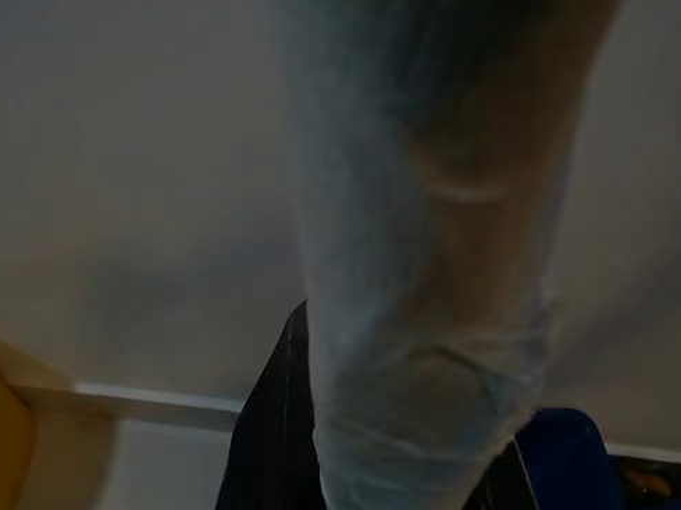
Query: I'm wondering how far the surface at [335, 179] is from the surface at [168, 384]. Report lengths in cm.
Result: about 78.4 cm
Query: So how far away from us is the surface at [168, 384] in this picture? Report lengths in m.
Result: about 0.779 m
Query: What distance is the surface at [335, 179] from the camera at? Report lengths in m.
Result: about 0.054 m
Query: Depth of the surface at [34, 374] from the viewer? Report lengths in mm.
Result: about 804 mm
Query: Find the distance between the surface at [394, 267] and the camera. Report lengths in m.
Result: about 0.054 m
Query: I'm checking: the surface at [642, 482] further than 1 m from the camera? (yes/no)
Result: no
